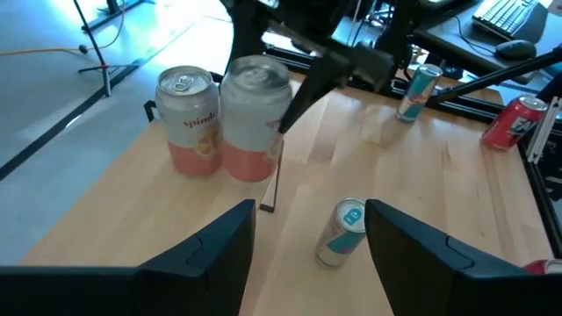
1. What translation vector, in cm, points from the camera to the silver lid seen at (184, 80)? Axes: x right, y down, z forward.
(-9.9, -8.2, 28.6)
